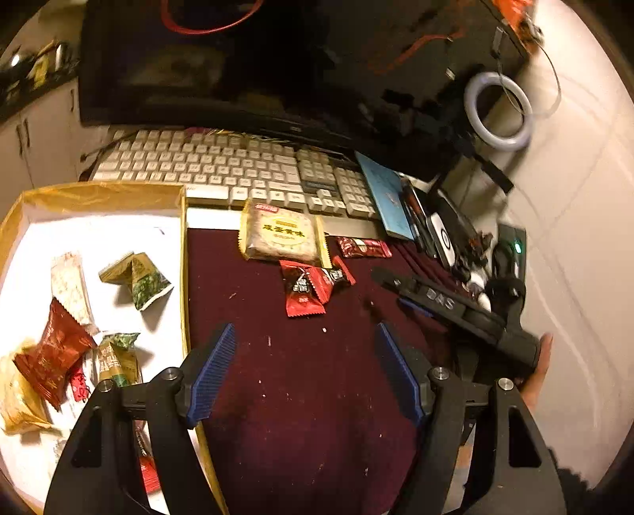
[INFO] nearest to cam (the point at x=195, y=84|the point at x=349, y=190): The point at x=195, y=84.
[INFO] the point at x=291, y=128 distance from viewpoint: 34.8cm.
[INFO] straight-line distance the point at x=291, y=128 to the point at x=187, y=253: 26.1cm.
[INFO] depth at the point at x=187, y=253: 20.8cm.
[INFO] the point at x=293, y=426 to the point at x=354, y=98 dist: 41.8cm.
